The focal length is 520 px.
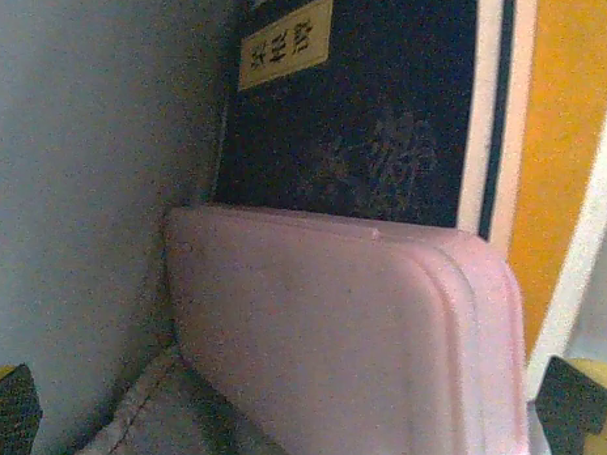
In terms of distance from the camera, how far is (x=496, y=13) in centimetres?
14.7

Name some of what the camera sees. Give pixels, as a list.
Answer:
- pale pink pencil case (353, 351)
- yellow book (591, 117)
- dark navy book (368, 102)

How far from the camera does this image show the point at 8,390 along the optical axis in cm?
8.4

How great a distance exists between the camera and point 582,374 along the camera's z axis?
8.4 centimetres

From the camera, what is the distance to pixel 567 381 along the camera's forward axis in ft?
0.290
